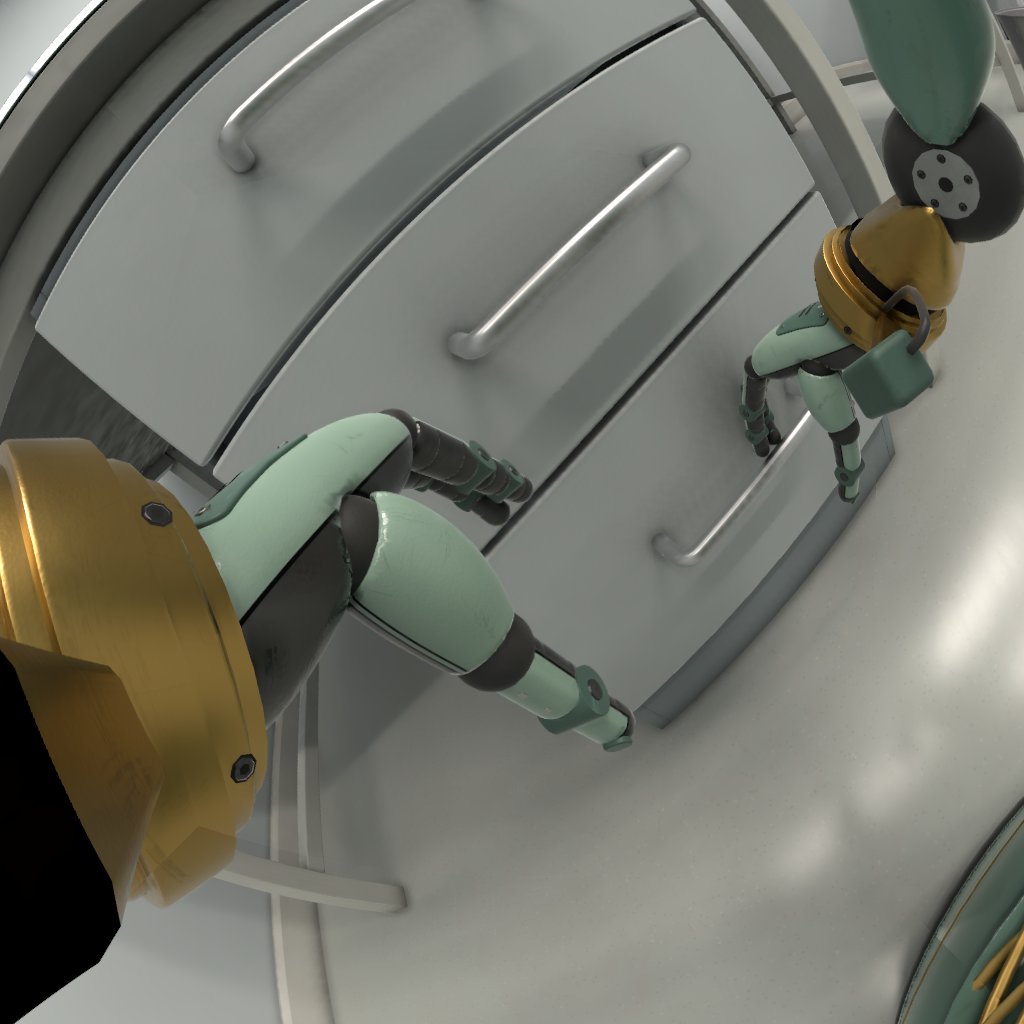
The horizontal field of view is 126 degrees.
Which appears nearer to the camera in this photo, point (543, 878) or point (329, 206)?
point (329, 206)

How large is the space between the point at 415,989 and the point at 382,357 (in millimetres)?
804

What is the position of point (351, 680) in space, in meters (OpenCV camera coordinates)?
(-0.408, 0.428, 1.079)

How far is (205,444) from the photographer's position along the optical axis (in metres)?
0.20

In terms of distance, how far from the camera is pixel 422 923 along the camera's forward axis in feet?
1.62

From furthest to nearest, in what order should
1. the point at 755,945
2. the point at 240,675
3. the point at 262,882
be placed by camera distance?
the point at 262,882 > the point at 755,945 > the point at 240,675

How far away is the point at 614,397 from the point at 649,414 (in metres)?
0.03

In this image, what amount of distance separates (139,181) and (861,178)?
57.1cm

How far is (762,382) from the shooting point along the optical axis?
0.770 ft

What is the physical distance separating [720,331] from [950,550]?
358 millimetres

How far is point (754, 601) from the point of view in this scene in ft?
1.40

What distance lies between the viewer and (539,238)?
0.21m

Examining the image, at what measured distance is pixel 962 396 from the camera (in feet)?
1.23

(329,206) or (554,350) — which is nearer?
(329,206)

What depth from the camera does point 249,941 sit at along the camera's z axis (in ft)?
1.58

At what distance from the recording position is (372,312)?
0.21 meters

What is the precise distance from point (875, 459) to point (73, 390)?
896 mm

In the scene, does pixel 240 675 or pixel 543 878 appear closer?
pixel 240 675

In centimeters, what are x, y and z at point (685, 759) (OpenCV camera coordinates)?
(18.9, 27.0, 43.3)

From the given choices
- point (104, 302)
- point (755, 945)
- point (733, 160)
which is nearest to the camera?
point (104, 302)

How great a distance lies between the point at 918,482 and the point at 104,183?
75.8 centimetres

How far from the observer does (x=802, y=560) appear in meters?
0.43

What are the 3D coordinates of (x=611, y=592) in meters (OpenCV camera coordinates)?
(0.072, 0.058, 0.327)
